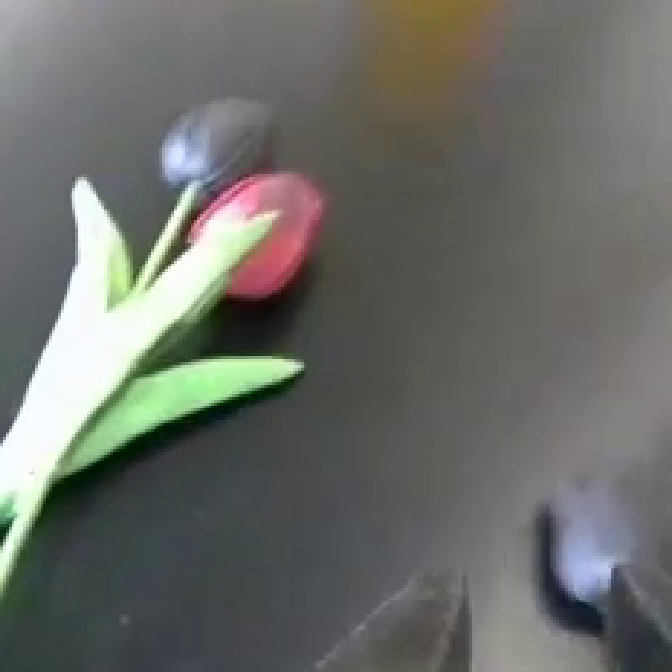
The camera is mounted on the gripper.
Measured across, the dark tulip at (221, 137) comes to 1.4 inches.
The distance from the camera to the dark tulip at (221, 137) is 12.4 inches.
